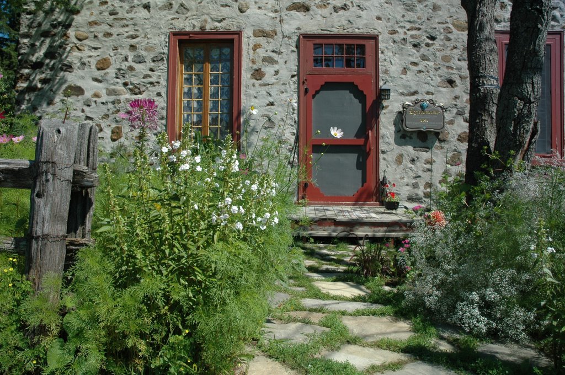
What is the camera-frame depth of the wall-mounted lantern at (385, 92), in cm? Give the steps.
Edges: (385, 81), (385, 100)
Actual span parallel to the image plane ≈ 31.1 cm
Span in pixels = 100 − 81 = 19 px
Focal length ≈ 450 px
Distance = focal length × actual span ÷ span in pixels = 450 × 31.1 ÷ 19 = 736.6 cm
